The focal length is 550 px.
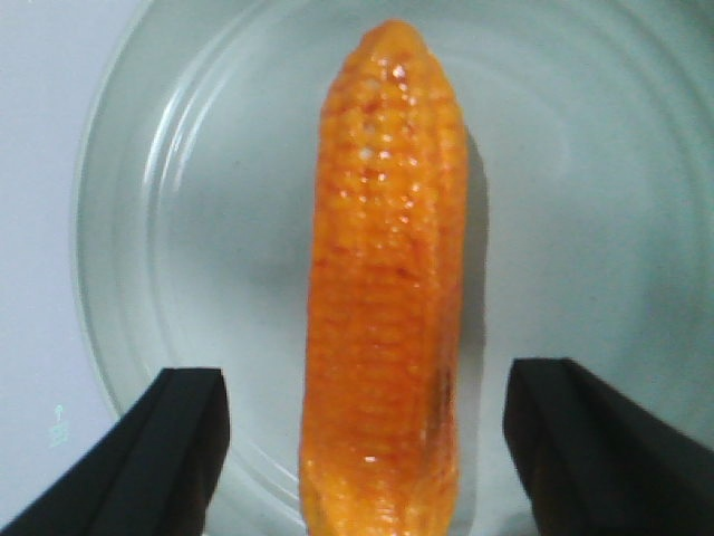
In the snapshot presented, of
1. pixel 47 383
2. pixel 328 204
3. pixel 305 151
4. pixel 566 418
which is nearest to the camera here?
pixel 566 418

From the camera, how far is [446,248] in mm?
127

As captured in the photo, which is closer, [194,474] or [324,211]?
[194,474]

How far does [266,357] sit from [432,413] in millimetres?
70

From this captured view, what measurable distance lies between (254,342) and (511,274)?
0.084 meters

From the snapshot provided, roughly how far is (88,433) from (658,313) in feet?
0.690

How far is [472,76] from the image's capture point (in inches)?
5.85

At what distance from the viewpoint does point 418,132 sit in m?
0.122

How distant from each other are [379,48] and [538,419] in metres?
0.085

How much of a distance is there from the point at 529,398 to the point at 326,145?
0.072 metres

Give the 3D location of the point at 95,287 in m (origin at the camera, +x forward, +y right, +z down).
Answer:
(0.179, -0.083, 0.010)

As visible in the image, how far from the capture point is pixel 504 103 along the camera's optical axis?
14.7 centimetres

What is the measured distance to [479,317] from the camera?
15.5 cm

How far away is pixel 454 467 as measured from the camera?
0.452ft

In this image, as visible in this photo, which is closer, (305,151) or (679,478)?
(679,478)

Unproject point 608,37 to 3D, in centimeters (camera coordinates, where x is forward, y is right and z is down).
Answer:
(13.3, 6.1, -5.2)

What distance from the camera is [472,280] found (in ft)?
0.506

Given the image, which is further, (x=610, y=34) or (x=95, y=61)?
(x=95, y=61)

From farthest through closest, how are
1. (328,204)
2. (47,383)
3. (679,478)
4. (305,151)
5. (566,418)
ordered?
(47,383) > (305,151) > (328,204) > (566,418) > (679,478)

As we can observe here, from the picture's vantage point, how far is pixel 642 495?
0.249 feet

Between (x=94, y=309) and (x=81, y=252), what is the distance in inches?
0.74

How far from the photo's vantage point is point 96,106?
0.168 metres

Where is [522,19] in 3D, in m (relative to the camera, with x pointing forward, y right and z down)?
(0.141, 0.043, -0.060)
